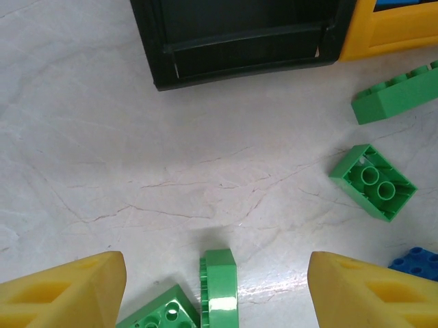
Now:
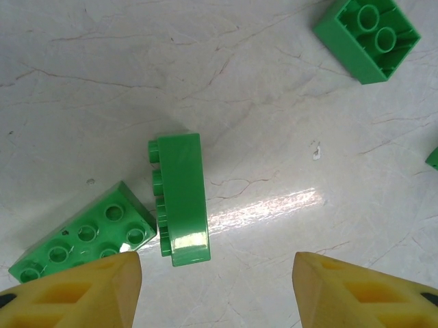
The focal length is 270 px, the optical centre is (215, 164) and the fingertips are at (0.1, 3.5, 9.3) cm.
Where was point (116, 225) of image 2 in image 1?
[172, 322]
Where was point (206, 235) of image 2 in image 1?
out of view
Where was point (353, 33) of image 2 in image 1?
[357, 187]
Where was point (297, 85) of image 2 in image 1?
[316, 215]
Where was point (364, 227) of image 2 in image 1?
out of view
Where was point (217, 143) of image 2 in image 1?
[251, 260]
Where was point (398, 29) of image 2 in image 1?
[398, 181]
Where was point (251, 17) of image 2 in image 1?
[280, 168]
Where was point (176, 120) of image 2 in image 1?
[221, 241]
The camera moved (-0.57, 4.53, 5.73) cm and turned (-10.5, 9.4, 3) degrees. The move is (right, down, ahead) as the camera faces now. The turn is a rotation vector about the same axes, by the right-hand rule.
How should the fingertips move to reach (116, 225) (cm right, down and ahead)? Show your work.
In image 1: (172, 322)
Lens distortion: small
Without the rotation = (172, 322) rotated by (10.5, -9.4, -3) degrees = (137, 269)
Parallax in y = 269 - 225 = 44 px
Pixels from centre = 269 - 164 = 105 px
Depth = (focal length · move down - pixels from centre · move ahead) / parallax = (270 · 4.53 - 105 · 5.73) / 44 = (1223.1 - 601.65) / 44 = 621.45 / 44 = 14.1 cm
Right of the camera = (x - centre x) · depth / focal length = (116 - 215) · 14.1 / 270 = -5.2 cm
Down from the camera = (y - centre y) · depth / focal length = (225 - 164) · 14.1 / 270 = 3.2 cm
From the fingertips = (right, down, depth) - fingertips = (-5.2, 3.2, 14.1) - (0.1, 3.5, 9.3) = (-5.3, -0.3, 4.8) cm
Between the fingers? no
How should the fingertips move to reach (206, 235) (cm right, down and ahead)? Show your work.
In image 1: out of view, so can't triangulate
Depth ≈ 13.2 cm
Right of the camera = (x - centre x) · depth / focal length = (206 - 215) · 13.2 / 270 = -0.4 cm
Down from the camera = (y - centre y) · depth / focal length = (235 - 164) · 13.2 / 270 = 3.5 cm
From the fingertips = (right, down, depth) - fingertips = (-0.4, 3.5, 13.2) - (0.1, 3.5, 9.3) = (-0.5, 0.0, 3.9) cm
Between the fingers? no
